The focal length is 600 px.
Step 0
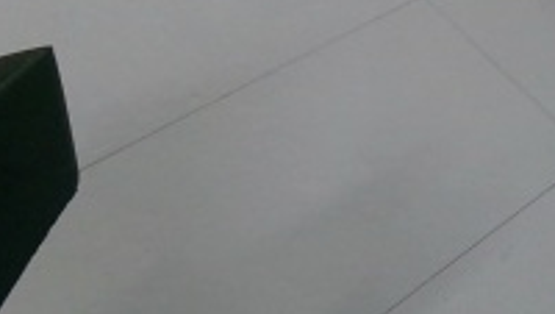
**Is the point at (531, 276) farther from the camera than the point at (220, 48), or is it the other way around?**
the point at (220, 48)

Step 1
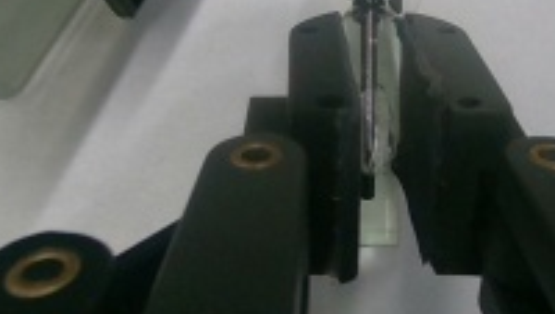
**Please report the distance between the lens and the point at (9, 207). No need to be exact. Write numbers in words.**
eleven centimetres

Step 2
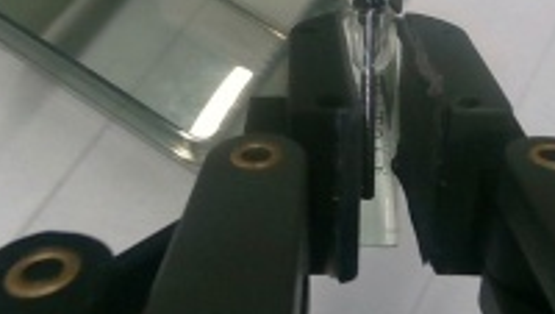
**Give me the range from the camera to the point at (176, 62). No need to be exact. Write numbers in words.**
seventeen centimetres

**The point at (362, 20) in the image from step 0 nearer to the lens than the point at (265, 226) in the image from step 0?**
no

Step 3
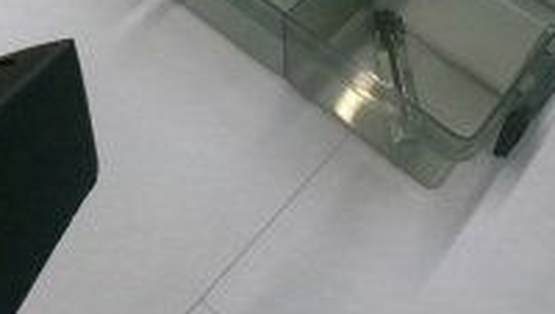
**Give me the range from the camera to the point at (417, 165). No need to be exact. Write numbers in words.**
nineteen centimetres

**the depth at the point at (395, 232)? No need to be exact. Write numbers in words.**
nineteen centimetres

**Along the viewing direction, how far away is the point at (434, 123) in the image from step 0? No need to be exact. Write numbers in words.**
twenty-one centimetres

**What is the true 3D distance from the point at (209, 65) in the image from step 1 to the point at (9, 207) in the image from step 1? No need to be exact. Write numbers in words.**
four centimetres

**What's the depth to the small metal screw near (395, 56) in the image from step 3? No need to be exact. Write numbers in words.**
twenty-one centimetres

